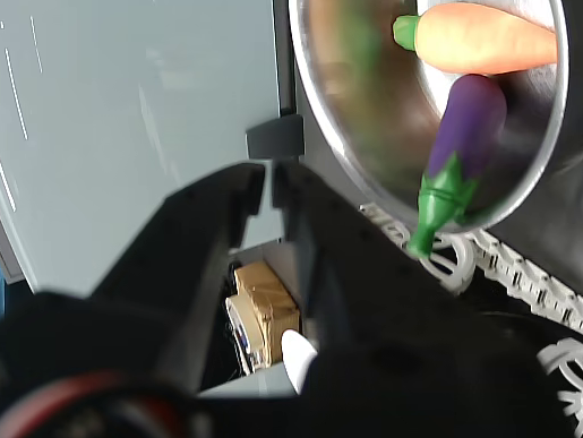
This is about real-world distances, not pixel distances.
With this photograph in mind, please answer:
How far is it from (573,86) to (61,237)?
57.1 cm

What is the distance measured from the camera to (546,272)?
0.298 metres

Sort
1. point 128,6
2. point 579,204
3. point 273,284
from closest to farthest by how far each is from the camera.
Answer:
1. point 579,204
2. point 128,6
3. point 273,284

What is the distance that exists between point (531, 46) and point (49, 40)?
18.09 inches

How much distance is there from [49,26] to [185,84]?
0.178m

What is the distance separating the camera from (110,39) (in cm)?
47.4

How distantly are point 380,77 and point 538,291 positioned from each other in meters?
0.190

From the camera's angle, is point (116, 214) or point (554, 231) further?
point (116, 214)

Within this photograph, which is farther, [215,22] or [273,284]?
[273,284]

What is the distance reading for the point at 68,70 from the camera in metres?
0.469

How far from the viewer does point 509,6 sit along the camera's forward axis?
0.254 m

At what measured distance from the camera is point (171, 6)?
0.483 meters

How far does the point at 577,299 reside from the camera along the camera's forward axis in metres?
0.272

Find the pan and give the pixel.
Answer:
[337, 69]

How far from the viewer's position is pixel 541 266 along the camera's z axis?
0.306 m

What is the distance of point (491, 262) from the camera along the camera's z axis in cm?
33.8

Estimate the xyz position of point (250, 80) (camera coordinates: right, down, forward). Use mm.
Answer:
(-48, -163, 560)

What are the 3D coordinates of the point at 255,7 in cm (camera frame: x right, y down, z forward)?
(-4.2, -24.3, 51.9)
